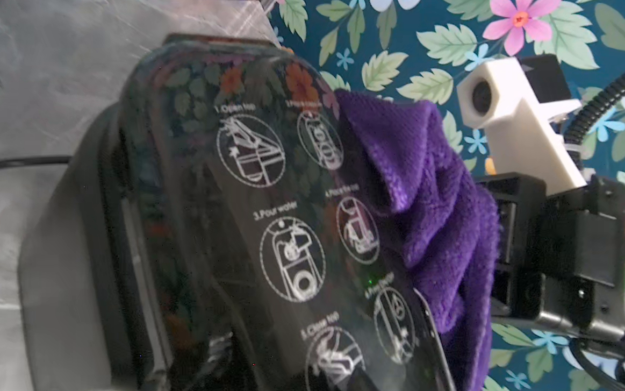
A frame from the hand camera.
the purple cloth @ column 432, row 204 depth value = 5.4 inches
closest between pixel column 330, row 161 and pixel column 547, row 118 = pixel column 330, row 161
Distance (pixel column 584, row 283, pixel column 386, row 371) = 3.9 inches
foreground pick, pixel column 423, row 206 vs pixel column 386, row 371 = pixel column 386, row 371
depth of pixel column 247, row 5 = 20.2 inches
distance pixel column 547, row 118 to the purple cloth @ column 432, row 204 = 4.4 inches
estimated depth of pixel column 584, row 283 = 6.2 inches
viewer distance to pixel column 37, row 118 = 10.8 inches
